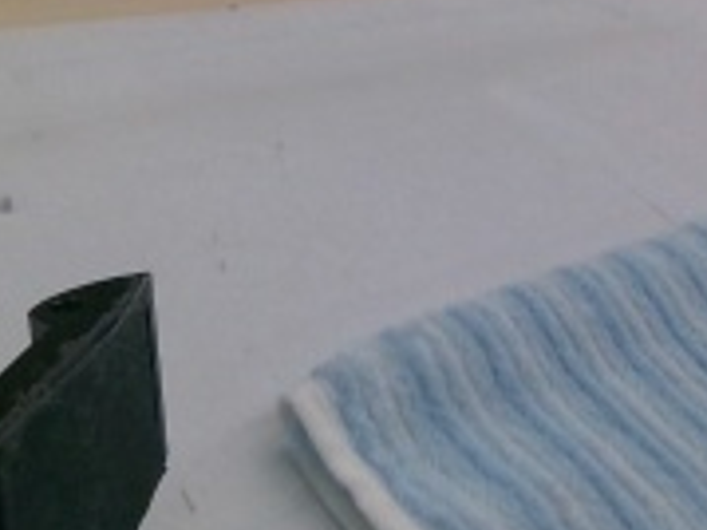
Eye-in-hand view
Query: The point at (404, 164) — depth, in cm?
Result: about 27.9 centimeters
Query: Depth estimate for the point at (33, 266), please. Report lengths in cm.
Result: about 21.1 centimeters
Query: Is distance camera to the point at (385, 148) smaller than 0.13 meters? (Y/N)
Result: N
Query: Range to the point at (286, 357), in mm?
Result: about 203 millimeters
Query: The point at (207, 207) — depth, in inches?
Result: about 9.5 inches
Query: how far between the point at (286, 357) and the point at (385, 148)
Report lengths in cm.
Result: about 10.4 centimeters
